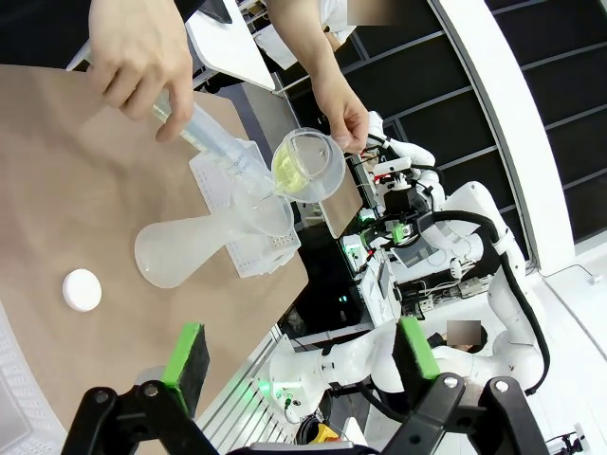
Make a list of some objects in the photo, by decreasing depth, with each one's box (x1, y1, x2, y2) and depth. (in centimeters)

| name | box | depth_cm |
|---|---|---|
| white plastic basket | [190, 140, 301, 278] | 69.1 |
| round white cap | [63, 269, 101, 312] | 35.4 |

